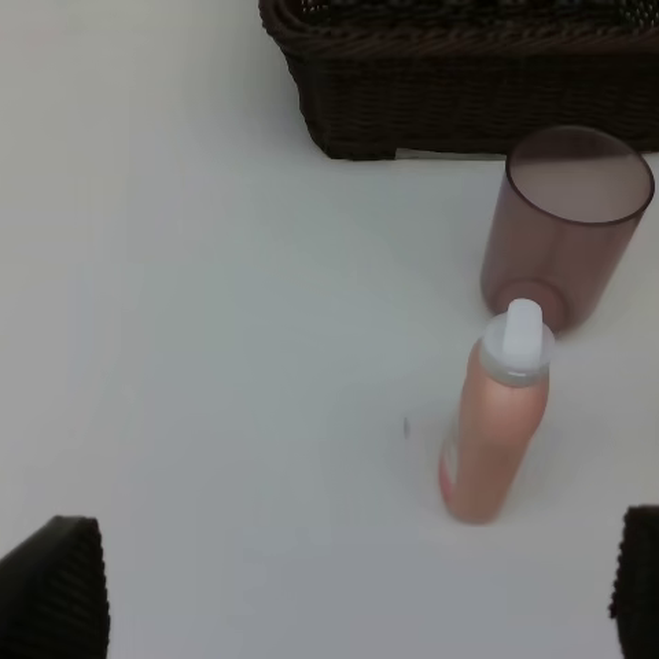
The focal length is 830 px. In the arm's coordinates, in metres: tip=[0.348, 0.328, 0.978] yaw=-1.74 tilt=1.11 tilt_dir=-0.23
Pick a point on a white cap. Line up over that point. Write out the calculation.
White cap: at (518, 342)
Where the gripper would land: below the picture
Error right in the picture ≈ 0.081 m
Error up in the picture ≈ 0.147 m
Picture right, in the arm's axes = (cos(yaw), sin(yaw)) = (cos(-1.74), sin(-1.74)) = (-0.168, -0.986)
Picture up, in the arm's axes = (-sin(yaw), cos(yaw)) = (0.986, -0.168)
Move = error right × picture right + error up × picture up = 0.081 × (-0.168, -0.986) + 0.147 × (0.986, -0.168) = (0.131, -0.105) m
New position = tip + move = (0.348, 0.328) + (0.131, -0.105) = (0.479, 0.223) m
Length of the move = √(0.131² + (-0.105)²) = 0.168 m
Lined up already (within 0.02 m)? 0.168 ≥ 0.02, so no
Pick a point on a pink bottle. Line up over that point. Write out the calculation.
Pink bottle: at (503, 404)
Where the gripper would land: below the picture
Error right in the picture ≈ 0.081 m
Error up in the picture ≈ 0.134 m
Picture right, in the arm's axes = (cos(yaw), sin(yaw)) = (cos(-1.74), sin(-1.74)) = (-0.168, -0.986)
Picture up, in the arm's axes = (-sin(yaw), cos(yaw)) = (0.986, -0.168)
Move = error right × picture right + error up × picture up = 0.081 × (-0.168, -0.986) + 0.134 × (0.986, -0.168) = (0.119, -0.102) m
New position = tip + move = (0.348, 0.328) + (0.119, -0.102) = (0.467, 0.226) m
Length of the move = √(0.119² + (-0.102)²) = 0.157 m
Lined up already (within 0.02 m)? 0.157 ≥ 0.02, so no
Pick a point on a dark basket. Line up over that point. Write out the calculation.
Dark basket: at (455, 76)
Where the gripper would land: below the picture
Error right in the picture ≈ 0.083 m
Error up in the picture ≈ 0.359 m
Picture right, in the arm's axes = (cos(yaw), sin(yaw)) = (cos(-1.74), sin(-1.74)) = (-0.168, -0.986)
Picture up, in the arm's axes = (-sin(yaw), cos(yaw)) = (0.986, -0.168)
Move = error right × picture right + error up × picture up = 0.083 × (-0.168, -0.986) + 0.359 × (0.986, -0.168) = (0.340, -0.142) m
New position = tip + move = (0.348, 0.328) + (0.340, -0.142) = (0.688, 0.186) m
Length of the move = √(0.340² + (-0.142)²) = 0.368 m
Lined up already (within 0.02 m)? 0.368 ≥ 0.02, so no
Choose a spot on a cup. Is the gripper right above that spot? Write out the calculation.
Cup: at (575, 192)
Where the gripper would land: below the picture
Error right in the picture ≈ 0.130 m
Error up in the picture ≈ 0.258 m
Picture right, in the arm's axes = (cos(yaw), sin(yaw)) = (cos(-1.74), sin(-1.74)) = (-0.168, -0.986)
Picture up, in the arm's axes = (-sin(yaw), cos(yaw)) = (0.986, -0.168)
Move = error right × picture right + error up × picture up = 0.130 × (-0.168, -0.986) + 0.258 × (0.986, -0.168) = (0.233, -0.172) m
New position = tip + move = (0.348, 0.328) + (0.233, -0.172) = (0.581, 0.156) m
Length of the move = √(0.233² + (-0.172)²) = 0.290 m
Lined up (within 0.02 m)? 0.290 ≥ 0.02, so no
